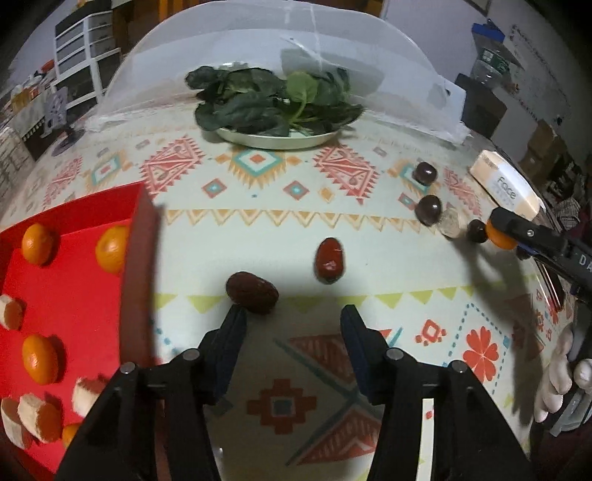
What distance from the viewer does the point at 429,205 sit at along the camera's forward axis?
18.1 cm

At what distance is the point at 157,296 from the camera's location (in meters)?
0.126

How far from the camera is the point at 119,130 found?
23.5cm

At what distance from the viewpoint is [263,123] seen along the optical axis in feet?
0.637

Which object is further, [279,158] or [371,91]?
[371,91]

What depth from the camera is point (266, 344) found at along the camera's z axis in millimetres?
122

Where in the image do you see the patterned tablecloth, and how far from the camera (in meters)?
[296, 370], 0.116 meters

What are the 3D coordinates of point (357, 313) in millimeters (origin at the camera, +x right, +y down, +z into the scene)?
(31, 31, 107)

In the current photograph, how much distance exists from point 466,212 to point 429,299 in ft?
0.520

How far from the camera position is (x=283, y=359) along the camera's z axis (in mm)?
119

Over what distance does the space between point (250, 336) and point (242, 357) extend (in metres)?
0.014

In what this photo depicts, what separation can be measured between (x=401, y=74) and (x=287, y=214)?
14.20 inches

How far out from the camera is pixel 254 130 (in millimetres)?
199

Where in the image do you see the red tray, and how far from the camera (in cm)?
(137, 237), 11.8 cm

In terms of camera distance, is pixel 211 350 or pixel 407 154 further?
pixel 407 154

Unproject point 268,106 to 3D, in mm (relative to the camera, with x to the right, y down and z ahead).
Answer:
(-25, -141, 189)

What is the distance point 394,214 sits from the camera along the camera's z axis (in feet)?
0.641

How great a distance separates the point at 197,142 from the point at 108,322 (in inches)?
8.06
